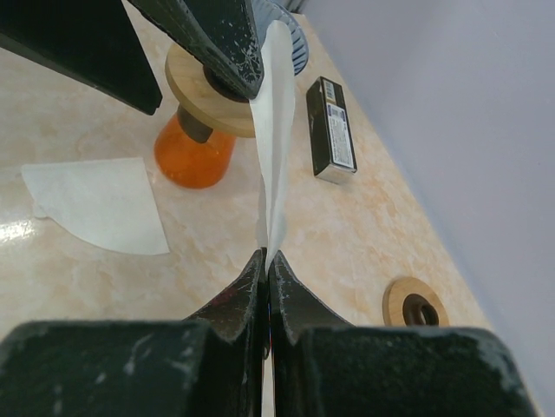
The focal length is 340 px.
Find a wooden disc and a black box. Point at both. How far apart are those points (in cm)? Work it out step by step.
Wooden disc: pixel (409, 294), depth: about 48.4 cm
Black box: pixel (334, 162), depth: about 49.1 cm
Difference across the image: about 21.7 cm
Depth difference = 49.1 - 48.4 = 0.7 cm
Straight-line distance = sqrt(difference across the image^2 + depth difference^2) = sqrt(21.7^2 + 0.7^2) = 21.7 cm
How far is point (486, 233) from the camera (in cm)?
55.6
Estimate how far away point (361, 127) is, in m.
0.642
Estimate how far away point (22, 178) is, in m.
0.319
